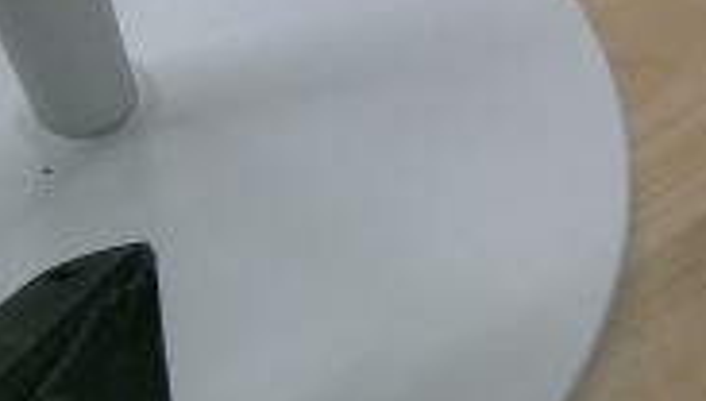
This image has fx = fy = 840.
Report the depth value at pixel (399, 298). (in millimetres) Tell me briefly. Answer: Roughly 145 millimetres.
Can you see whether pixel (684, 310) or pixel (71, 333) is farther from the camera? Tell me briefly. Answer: Pixel (684, 310) is further away.
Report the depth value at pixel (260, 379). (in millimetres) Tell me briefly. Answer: Pixel (260, 379) sits about 137 millimetres away.
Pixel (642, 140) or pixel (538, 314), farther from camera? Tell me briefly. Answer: It's pixel (642, 140).
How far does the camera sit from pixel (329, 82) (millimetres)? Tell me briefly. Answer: Its depth is about 171 millimetres.
